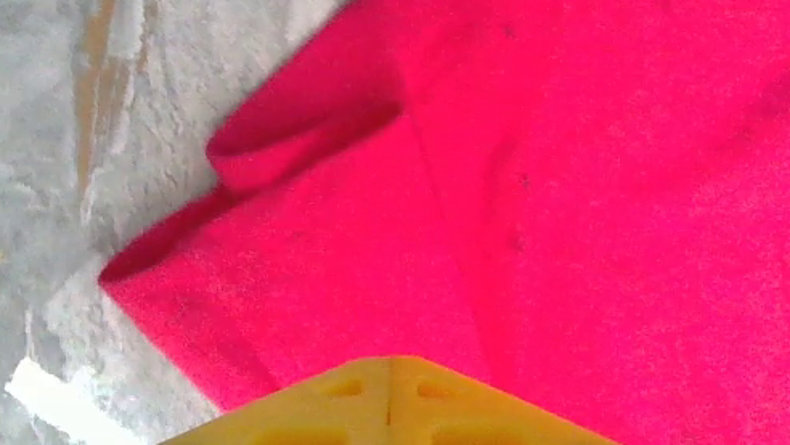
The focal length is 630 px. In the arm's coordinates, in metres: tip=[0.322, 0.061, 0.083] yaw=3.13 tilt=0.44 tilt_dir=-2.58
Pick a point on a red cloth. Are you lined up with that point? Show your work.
Red cloth: at (572, 164)
Where the gripper would land: (285, 242)
Gap right in the picture: about 0.085 m
Gap up in the picture: about 0.012 m
Picture right, in the arm's axes = (cos(yaw), sin(yaw)) = (cos(3.13), sin(3.13)) = (-1.000, 0.012)
Picture up, in the arm's axes = (-sin(yaw), cos(yaw)) = (-0.012, -1.000)
Move = gap right * picture right + gap up * picture up = 0.085 * (-1.000, 0.012) + 0.012 * (-0.012, -1.000) = (-0.085, -0.011) m
Goal = tip + move = (0.322, 0.061) + (-0.085, -0.011) = (0.237, 0.050) m
Distance to move = sqrt((-0.085)^2 + (-0.011)^2) = 0.086 m
Lined up (within 0.02 m)? 0.086 >= 0.02, so no
